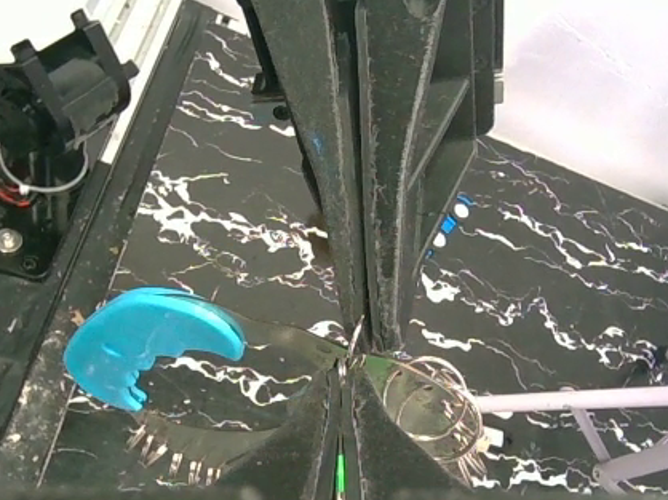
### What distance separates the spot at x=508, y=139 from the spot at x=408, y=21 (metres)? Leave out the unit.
0.674

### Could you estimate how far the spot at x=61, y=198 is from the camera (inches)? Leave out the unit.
20.3

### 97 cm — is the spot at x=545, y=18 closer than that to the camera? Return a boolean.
True

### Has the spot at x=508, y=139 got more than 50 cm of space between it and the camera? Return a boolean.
True

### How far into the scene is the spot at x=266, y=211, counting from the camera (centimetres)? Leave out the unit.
58.9

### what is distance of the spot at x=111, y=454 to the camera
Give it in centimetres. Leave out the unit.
43.7

